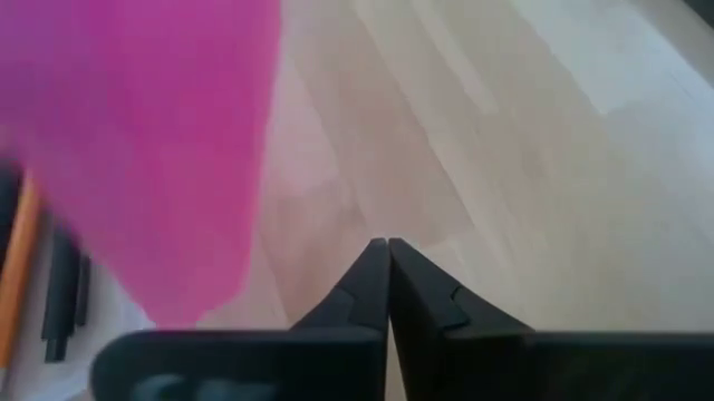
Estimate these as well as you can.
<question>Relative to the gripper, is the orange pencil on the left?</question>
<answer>yes</answer>
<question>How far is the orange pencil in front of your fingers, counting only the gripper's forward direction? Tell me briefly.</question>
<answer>4.5 centimeters along the approach axis.</answer>
